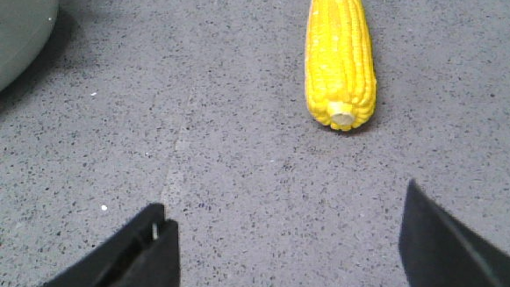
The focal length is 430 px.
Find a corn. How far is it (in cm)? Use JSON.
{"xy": [338, 63], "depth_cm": 30.0}
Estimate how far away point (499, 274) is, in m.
0.07
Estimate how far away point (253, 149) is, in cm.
31.6
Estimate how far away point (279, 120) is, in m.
0.33
